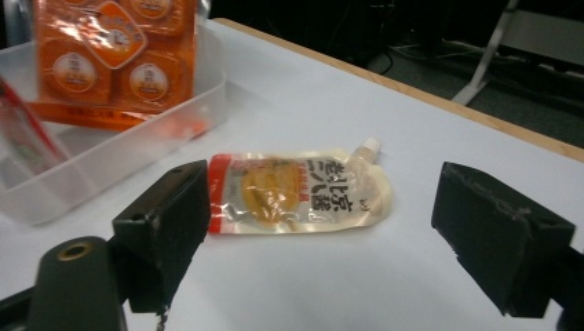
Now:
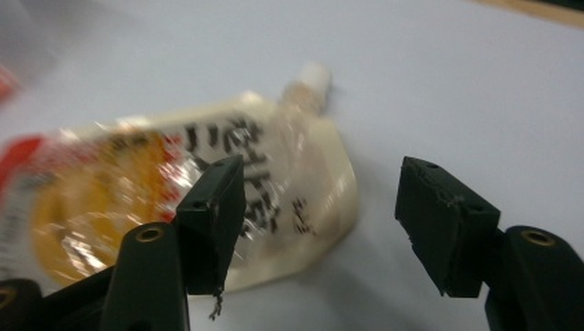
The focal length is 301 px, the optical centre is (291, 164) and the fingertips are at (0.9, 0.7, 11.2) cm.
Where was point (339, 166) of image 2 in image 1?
[383, 186]
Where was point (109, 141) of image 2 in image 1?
[270, 161]
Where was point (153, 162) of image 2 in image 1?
[293, 172]
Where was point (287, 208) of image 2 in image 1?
[356, 202]
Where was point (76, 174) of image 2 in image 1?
[258, 172]
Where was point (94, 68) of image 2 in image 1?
[248, 124]
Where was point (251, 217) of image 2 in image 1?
[338, 203]
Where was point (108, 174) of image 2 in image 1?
[273, 174]
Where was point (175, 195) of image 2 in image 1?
[306, 187]
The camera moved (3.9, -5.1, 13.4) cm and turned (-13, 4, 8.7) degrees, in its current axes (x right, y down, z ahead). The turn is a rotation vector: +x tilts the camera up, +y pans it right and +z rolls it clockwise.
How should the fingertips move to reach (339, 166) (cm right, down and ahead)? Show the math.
Same point in image 1: (383, 186)
Lens distortion: small
With the camera's turn undone = (383, 186) rotated by (13, -4, -8.7) degrees = (359, 105)
Disparity in y = 105 - 166 = -61 px
Pixels from centre = 105 - 164 = -59 px
Depth = (focal length * move down - pixels from centre * move ahead) / disparity = (301 * (-5.1) - (-59) * 13.4) / (-61) = (-1535.1 - (-790.6)) / (-61) = -744.5 / (-61) = 12.2 cm
Right of the camera = (x - centre x) * depth / focal length = (339 - 291) * 12.2 / 301 = 1.9 cm
Down from the camera = (y - centre y) * depth / focal length = (166 - 164) * 12.2 / 301 = 0.1 cm
From the fingertips = (right, down, depth) - fingertips = (1.9, 0.1, 12.2) - (0.9, 0.7, 11.2) = (1.0, -0.6, 1.0) cm
Is that point where the fingertips would close? maybe
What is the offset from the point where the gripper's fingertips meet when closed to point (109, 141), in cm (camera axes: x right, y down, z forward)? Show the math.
Same point in image 1: (270, 161)
Lens distortion: small
With the camera's turn undone = (270, 161) rotated by (13, -4, -8.7) degrees = (242, 96)
Disparity in x = 242 - 109 = 133 px
Pixels from centre = 242 - 291 = -49 px
Depth = (focal length * move right - pixels from centre * move ahead) / disparity = (301 * 3.9 - (-49) * 13.4) / 133 = (1173.9 - (-656.6)) / 133 = 1830.5 / 133 = 13.8 cm
Right of the camera = (x - centre x) * depth / focal length = (109 - 291) * 13.8 / 301 = -8.3 cm
Down from the camera = (y - centre y) * depth / focal length = (141 - 164) * 13.8 / 301 = -1.1 cm
From the fingertips = (right, down, depth) - fingertips = (-8.3, -1.1, 13.8) - (0.9, 0.7, 11.2) = (-9.2, -1.8, 2.6) cm
Is that point where the fingertips would close? no
